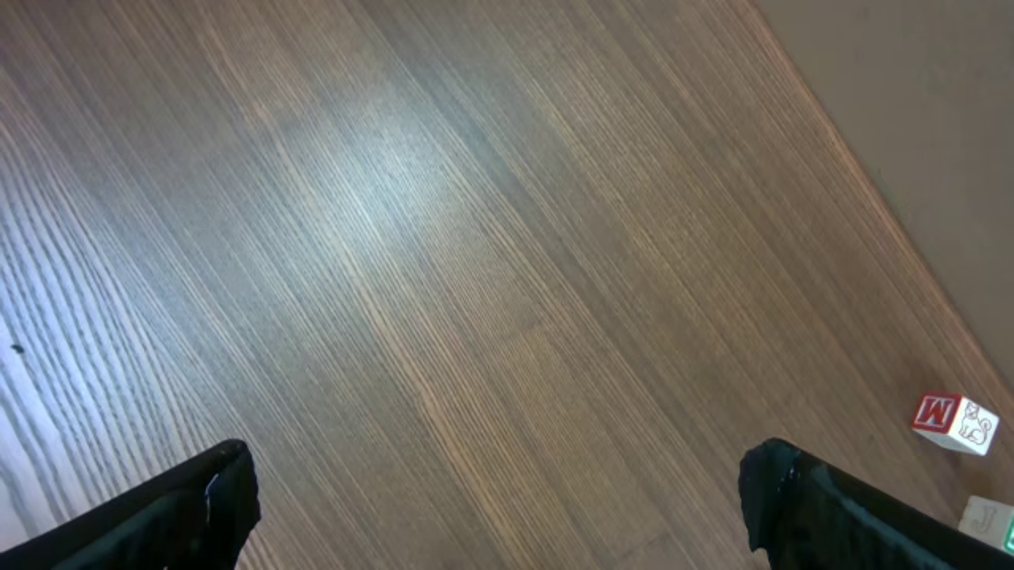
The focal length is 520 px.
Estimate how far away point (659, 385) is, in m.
0.359
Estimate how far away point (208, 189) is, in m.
0.341
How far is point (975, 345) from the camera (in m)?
0.392
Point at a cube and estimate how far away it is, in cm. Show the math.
Location: (953, 421)
Opposite edges: (945, 448), (965, 398)
Size in the image = √((965 - 945)² + (448 - 398)²) = 54 px
Actual size ≈ 3.8 cm
Distance from the camera = focal length · actual size / size in the image = 520 · 3.8 / 54 = 36.6 cm
